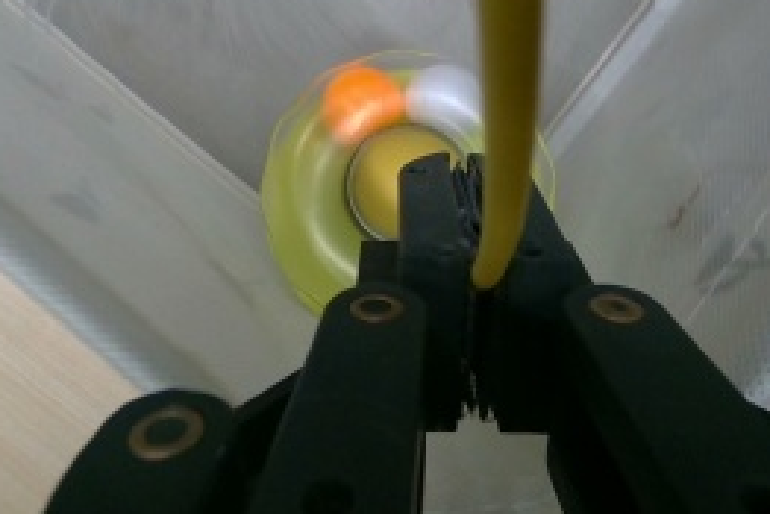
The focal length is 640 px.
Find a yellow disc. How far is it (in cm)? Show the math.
Location: (374, 201)
Edge pixels: (356, 219), (427, 129)
Size in the image = sqrt((427 - 356)^2 + (219 - 129)^2) = 115 px
Real size ≈ 3.1 cm
Depth = focal length * real size / size in the image = 640 * 3.1 / 115 = 17.3 cm
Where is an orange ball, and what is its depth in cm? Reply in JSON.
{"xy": [365, 101], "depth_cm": 17.0}
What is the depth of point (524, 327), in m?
0.081
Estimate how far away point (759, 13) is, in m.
0.190
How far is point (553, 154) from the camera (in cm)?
28.3
